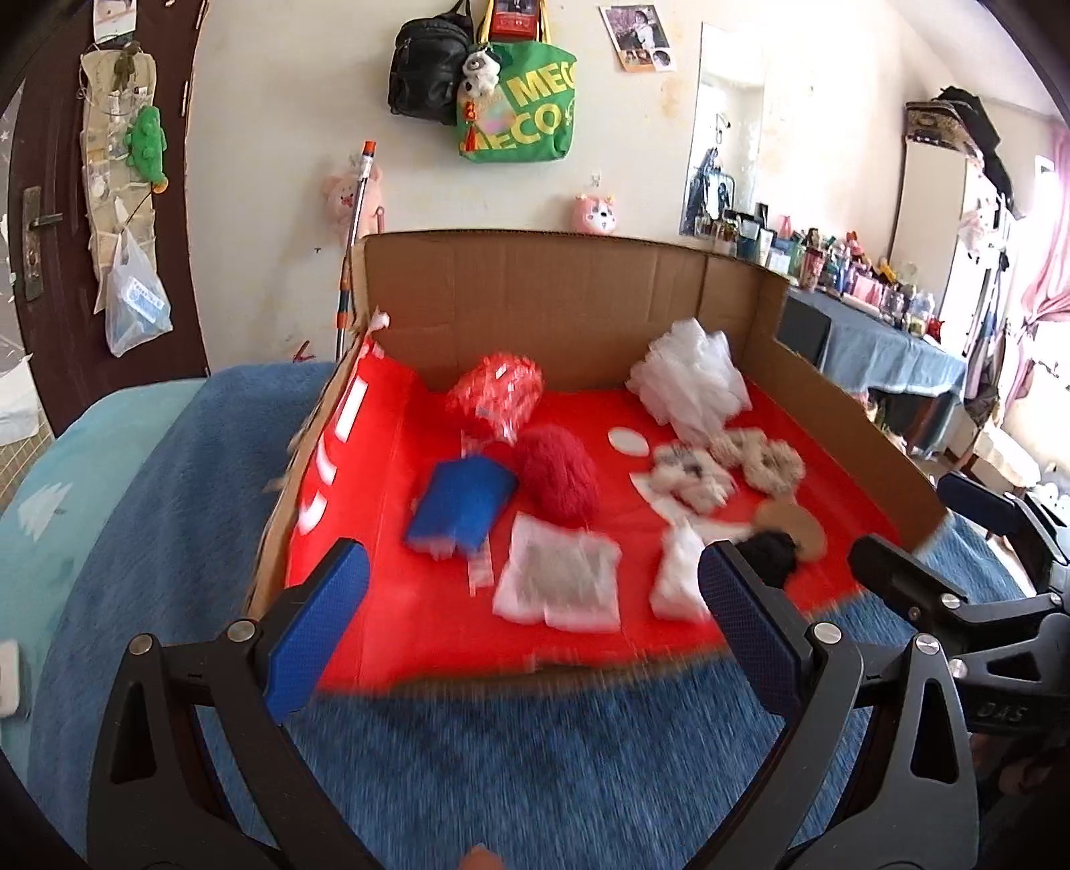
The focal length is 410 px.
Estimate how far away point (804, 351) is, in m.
0.866
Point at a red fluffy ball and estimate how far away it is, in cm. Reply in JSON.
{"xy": [559, 472], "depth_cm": 22.5}
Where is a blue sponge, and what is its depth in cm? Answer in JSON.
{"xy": [462, 502], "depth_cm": 21.9}
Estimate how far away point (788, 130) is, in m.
1.058
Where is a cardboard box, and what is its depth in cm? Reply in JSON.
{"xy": [536, 282], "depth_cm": 30.6}
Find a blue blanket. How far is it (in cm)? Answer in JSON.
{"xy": [536, 757], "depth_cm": 12.4}
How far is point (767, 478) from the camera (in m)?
0.258
